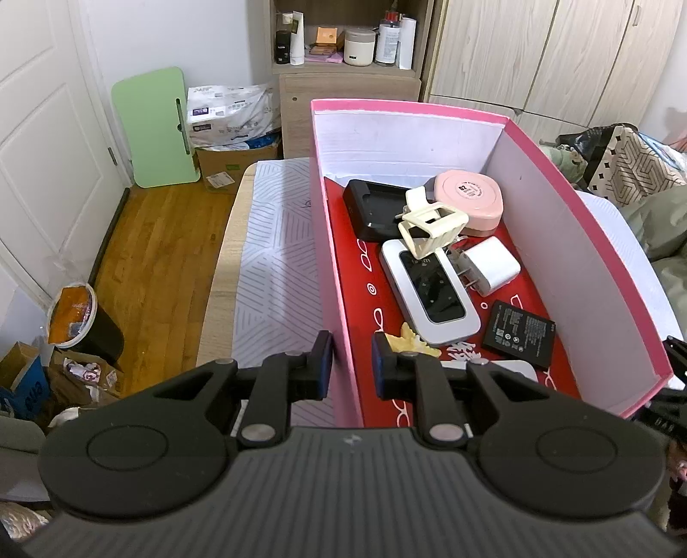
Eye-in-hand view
Q1. Give a pixel on a white charger plug, and its distance along the optical axis in cm.
A1. (x=489, y=266), 26 cm

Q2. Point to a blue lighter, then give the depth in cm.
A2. Blue lighter not found

Q3. Point to the black cradle.
A3. (x=371, y=208)

Q4. flat black battery visible? Write 1 for yes and 0 for no.
A4. 1

Q5. Locate the yellow star clip and estimate the distance from the camera (cm).
A5. (x=409, y=341), 21 cm

